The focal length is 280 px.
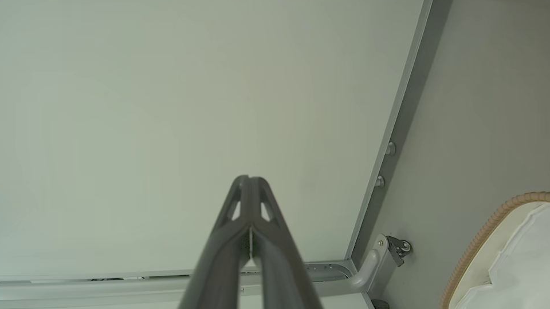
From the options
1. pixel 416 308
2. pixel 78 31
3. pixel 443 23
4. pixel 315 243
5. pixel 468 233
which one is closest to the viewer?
pixel 78 31

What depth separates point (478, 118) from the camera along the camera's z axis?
1.914 ft

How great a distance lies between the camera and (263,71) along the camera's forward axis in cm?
61.7

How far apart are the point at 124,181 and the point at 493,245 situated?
2.372 ft

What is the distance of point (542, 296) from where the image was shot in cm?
40.1

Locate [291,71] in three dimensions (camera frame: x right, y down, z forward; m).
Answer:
(0.034, -0.181, 0.628)

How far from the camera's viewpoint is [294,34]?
592 millimetres

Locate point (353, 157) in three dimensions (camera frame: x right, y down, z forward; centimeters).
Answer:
(20.5, 0.8, 77.2)

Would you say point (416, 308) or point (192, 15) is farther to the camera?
point (416, 308)

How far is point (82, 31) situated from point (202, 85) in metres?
0.250

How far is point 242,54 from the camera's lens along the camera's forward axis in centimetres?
59.1

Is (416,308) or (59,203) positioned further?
(416,308)

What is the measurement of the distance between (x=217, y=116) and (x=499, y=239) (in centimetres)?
53.6

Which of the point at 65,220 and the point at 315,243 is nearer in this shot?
the point at 65,220

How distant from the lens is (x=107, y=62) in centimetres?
53.1

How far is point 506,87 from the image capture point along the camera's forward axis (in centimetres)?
52.7

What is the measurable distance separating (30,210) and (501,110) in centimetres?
104.8

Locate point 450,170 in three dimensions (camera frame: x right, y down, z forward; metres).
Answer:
(0.376, 0.035, 0.648)

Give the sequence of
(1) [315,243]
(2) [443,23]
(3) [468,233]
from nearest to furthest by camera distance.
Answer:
(3) [468,233] → (2) [443,23] → (1) [315,243]

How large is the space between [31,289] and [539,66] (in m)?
1.206

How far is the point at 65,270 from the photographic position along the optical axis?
2.463ft

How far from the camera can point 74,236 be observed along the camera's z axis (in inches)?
27.65

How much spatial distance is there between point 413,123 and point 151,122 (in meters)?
0.650
